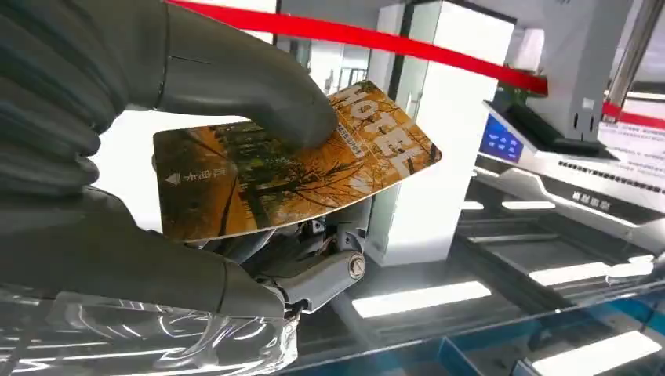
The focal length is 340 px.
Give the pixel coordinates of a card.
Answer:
(299,168)

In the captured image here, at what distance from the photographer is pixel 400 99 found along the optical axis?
346.2 cm

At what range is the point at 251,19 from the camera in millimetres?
807
